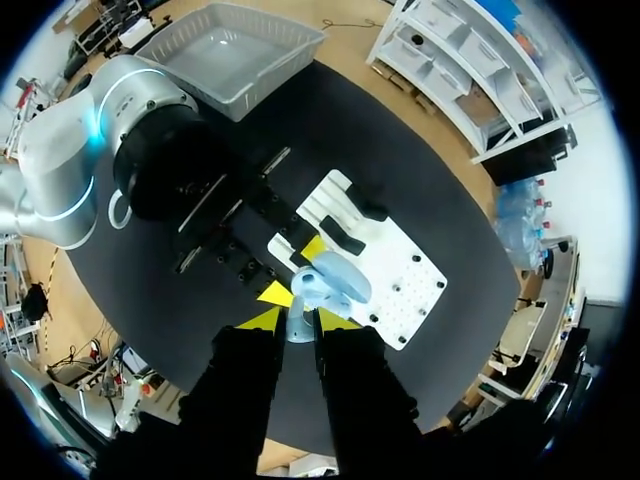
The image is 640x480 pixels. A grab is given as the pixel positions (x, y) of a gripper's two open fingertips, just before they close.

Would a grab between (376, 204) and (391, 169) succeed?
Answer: No

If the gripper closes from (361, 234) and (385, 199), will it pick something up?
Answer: Yes

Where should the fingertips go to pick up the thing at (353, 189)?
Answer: [[350, 217], [369, 195]]

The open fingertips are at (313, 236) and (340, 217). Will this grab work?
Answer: Yes

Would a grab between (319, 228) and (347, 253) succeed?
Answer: No

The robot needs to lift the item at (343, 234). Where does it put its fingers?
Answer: [[328, 247], [347, 224]]

